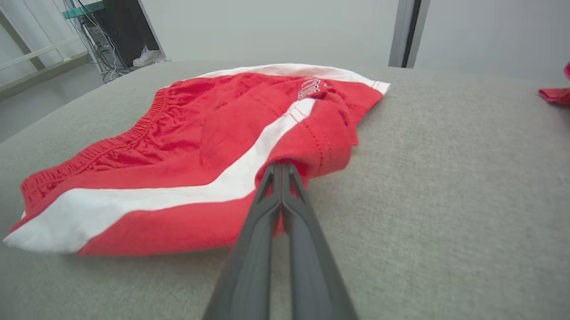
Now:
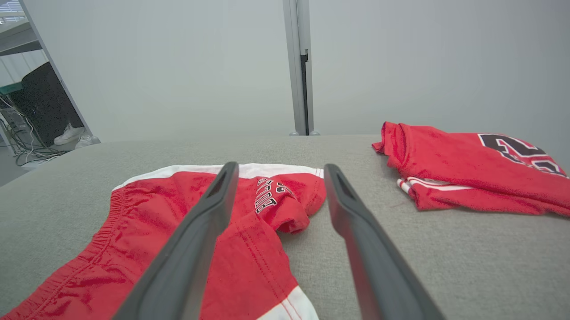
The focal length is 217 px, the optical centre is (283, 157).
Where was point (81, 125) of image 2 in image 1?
[156, 47]
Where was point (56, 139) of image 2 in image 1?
[134, 61]
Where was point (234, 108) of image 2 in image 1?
[316, 32]
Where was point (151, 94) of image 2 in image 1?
[224, 11]
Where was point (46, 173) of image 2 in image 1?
[124, 83]
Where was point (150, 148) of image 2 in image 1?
[225, 67]
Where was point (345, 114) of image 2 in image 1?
[465, 53]
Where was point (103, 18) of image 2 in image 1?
out of view
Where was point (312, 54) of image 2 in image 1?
out of view
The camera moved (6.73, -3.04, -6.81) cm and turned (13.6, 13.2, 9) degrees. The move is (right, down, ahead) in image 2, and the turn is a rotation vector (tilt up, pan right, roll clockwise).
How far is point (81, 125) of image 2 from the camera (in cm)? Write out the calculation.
In image 1: (156, 47)
Lens distortion: too large to triangulate
Depth: about 142.0 cm
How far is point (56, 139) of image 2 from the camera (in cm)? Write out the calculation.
In image 1: (134, 61)
Lens distortion: too large to triangulate
Depth: about 161.6 cm
